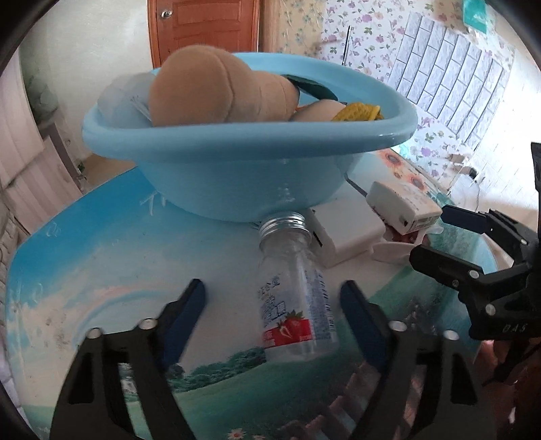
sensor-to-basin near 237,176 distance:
3.3 inches
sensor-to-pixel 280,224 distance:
4.6 inches
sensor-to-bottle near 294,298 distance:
3.3 inches
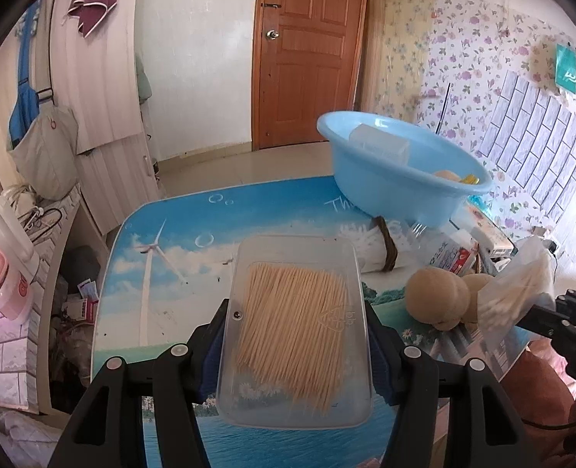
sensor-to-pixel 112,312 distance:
6.6 inches
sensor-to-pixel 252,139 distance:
64.3 inches
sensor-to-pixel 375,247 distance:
8.1 inches
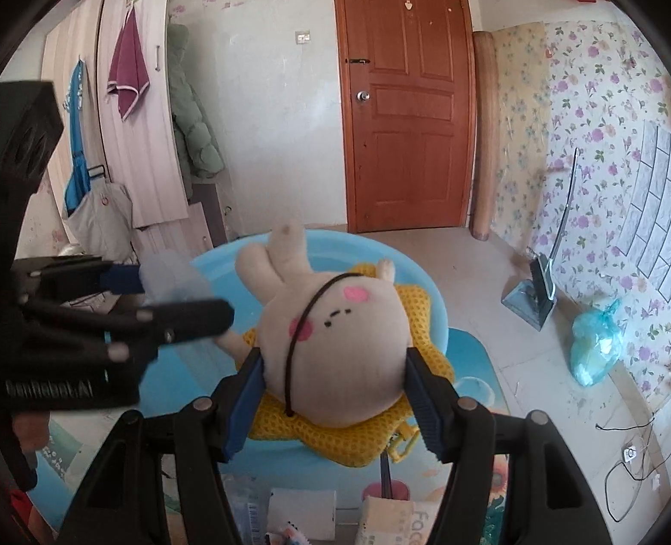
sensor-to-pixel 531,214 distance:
46.0 inches
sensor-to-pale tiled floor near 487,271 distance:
51.6 inches
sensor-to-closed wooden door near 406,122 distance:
53.4 inches
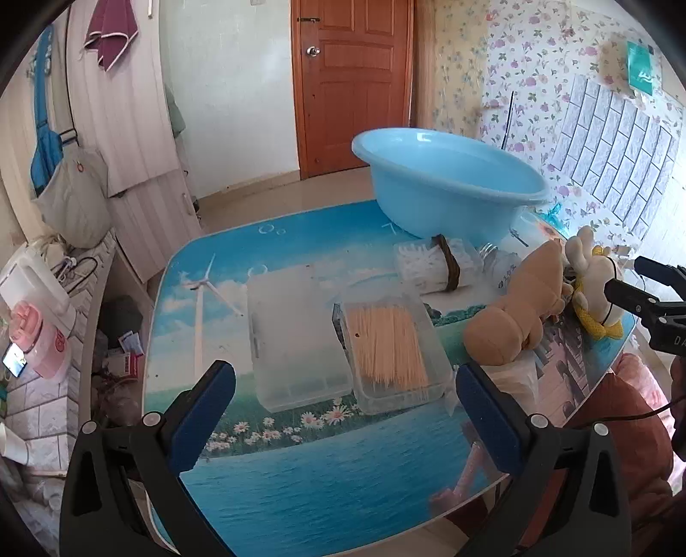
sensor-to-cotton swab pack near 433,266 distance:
8.8 inches
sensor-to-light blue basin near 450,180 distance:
7.7 inches
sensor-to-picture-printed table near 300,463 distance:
5.3 inches
